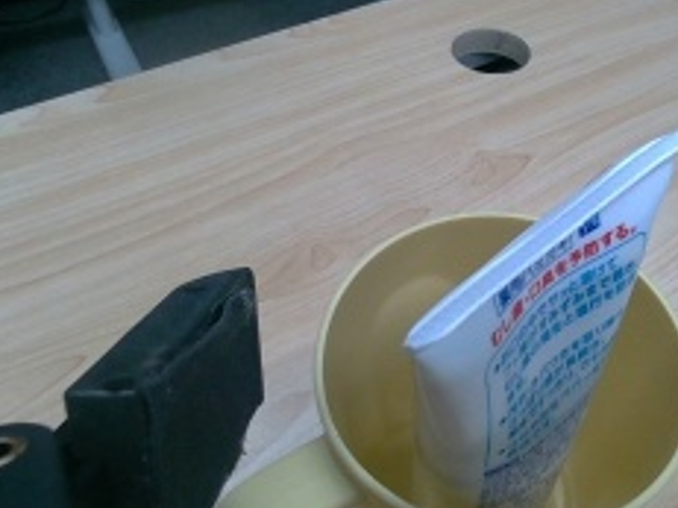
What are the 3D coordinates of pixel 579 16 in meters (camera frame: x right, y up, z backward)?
(0.163, 0.161, -0.417)

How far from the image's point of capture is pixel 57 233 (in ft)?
1.021

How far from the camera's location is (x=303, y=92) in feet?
1.224

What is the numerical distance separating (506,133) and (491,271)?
272 millimetres

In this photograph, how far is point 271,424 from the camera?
24.2 centimetres

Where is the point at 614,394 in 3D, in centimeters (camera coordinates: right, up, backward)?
(7.4, -3.8, -16.2)

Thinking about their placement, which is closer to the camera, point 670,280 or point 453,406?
point 453,406

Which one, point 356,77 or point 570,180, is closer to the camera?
point 570,180

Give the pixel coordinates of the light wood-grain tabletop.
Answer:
[95,215]

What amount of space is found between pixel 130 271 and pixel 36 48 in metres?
1.464

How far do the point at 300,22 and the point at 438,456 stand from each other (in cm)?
162.7

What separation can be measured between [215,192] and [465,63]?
17.7cm

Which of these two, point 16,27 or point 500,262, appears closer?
point 500,262

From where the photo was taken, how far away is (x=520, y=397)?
0.105 m

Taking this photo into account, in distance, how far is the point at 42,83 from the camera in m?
1.465

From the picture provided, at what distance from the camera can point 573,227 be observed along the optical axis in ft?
0.316

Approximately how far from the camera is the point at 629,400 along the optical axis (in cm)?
15.6

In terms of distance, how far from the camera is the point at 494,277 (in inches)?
3.50
